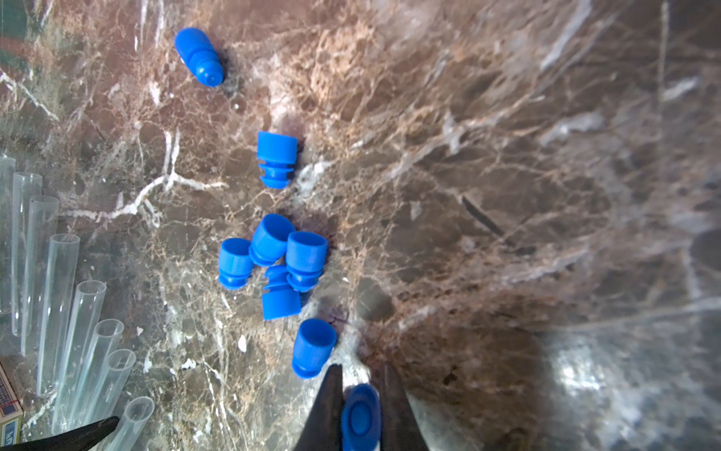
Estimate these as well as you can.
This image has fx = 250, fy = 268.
How wide do my fingers need to spread to hold the bright blue stopper @ x=234, y=259 (inches)?
Just about 0.6 inches.
Before I go further, how long is the bright blue stopper @ x=234, y=259 (inches)?
I'd guess 0.9 inches.
i need the depth for the bright blue stopper @ x=234, y=259
I need it in inches.
Close to 4.3 inches.
